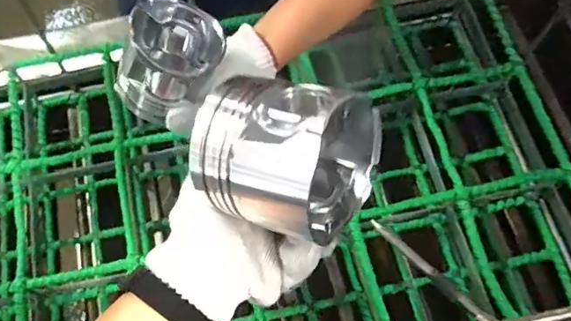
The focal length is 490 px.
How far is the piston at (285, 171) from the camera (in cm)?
32.5
